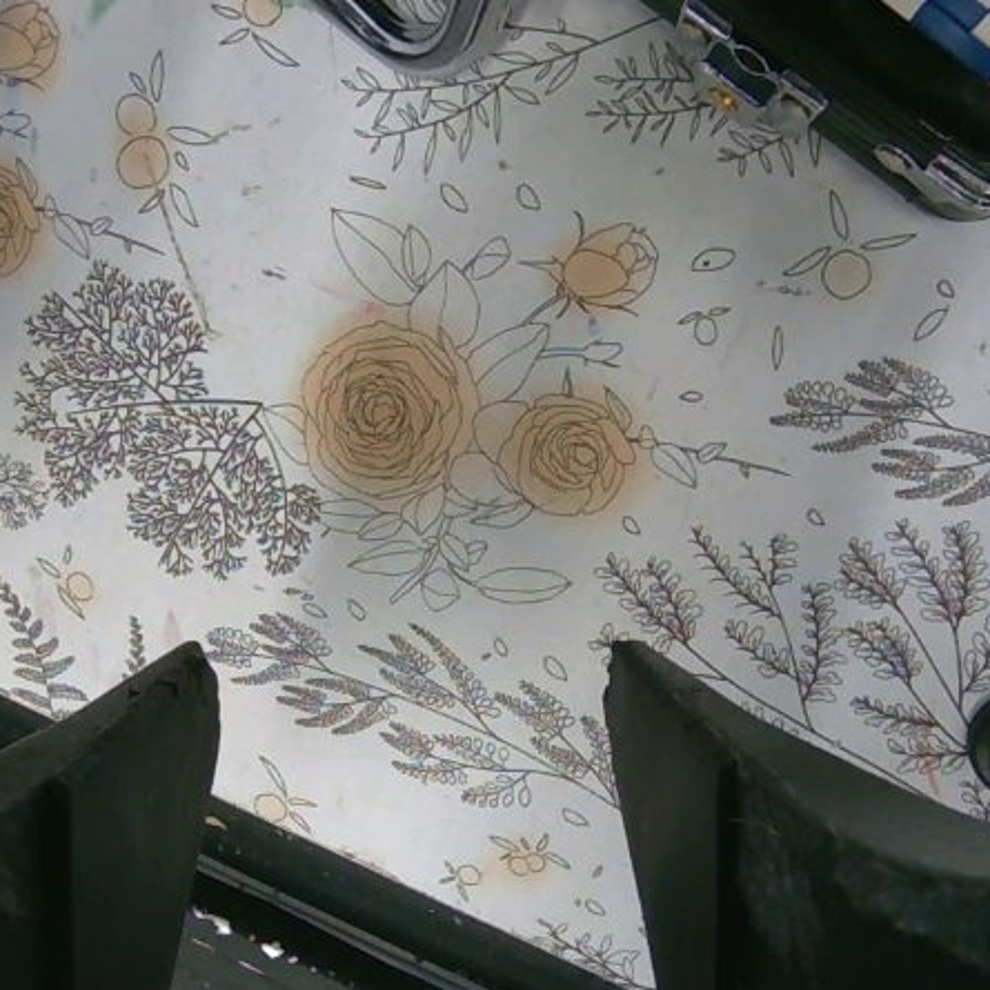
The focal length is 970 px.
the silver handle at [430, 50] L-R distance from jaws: Right: 0.003m
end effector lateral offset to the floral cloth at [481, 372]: Right: 0.015m
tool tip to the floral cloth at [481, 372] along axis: 0.080m
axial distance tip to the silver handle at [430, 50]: 0.115m
